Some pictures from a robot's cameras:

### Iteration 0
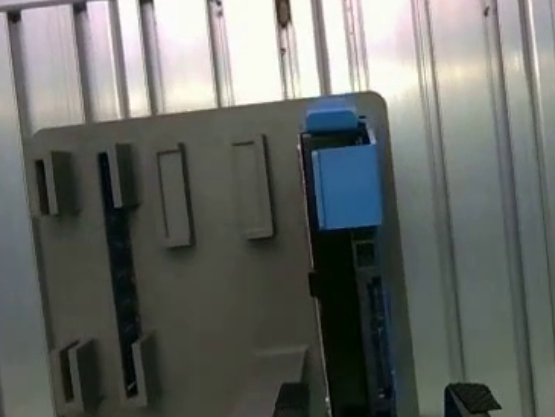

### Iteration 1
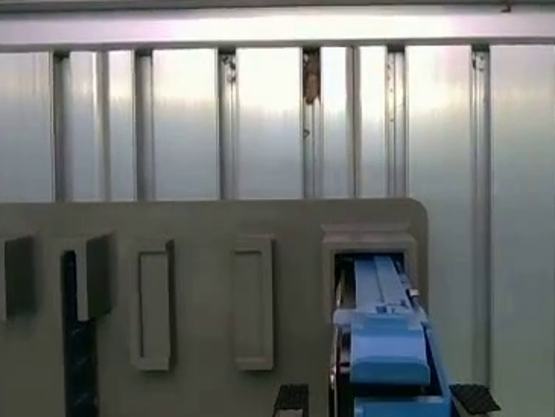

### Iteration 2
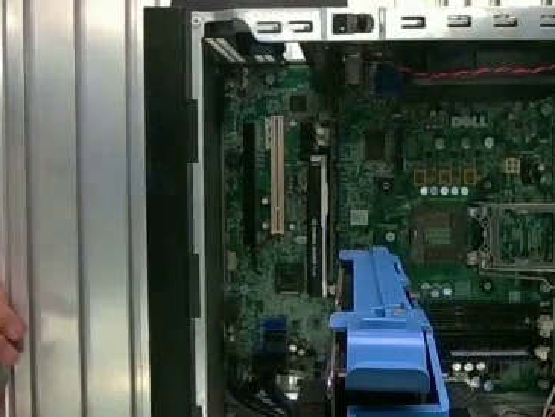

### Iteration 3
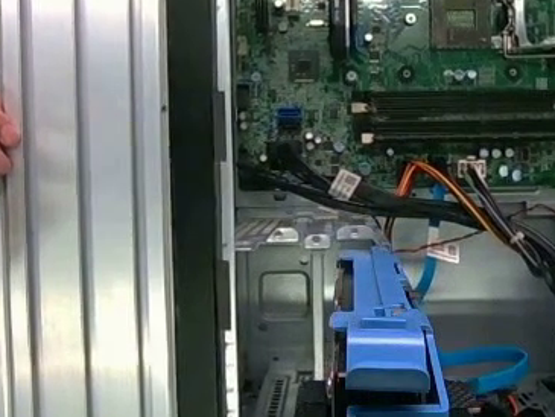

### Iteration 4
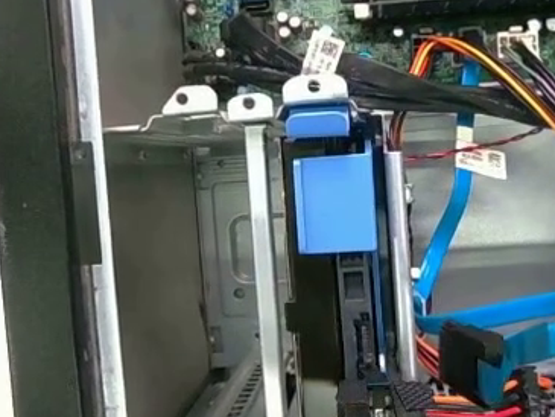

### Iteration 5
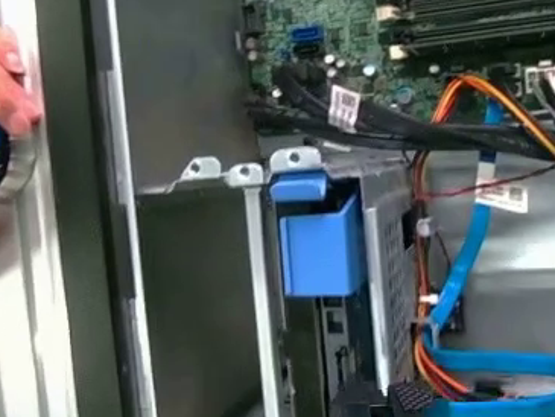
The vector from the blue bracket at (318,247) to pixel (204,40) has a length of 14 centimetres.
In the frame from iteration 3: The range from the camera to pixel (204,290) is 28 centimetres.
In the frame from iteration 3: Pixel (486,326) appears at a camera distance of 44 centimetres.
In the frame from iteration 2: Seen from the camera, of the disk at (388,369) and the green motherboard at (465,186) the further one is the green motherboard.
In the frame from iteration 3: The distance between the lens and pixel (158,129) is 45 centimetres.
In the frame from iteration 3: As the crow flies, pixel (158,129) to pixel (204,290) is 21 centimetres.
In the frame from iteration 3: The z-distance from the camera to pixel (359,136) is 41 centimetres.
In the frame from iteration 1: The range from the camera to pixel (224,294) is 29 centimetres.
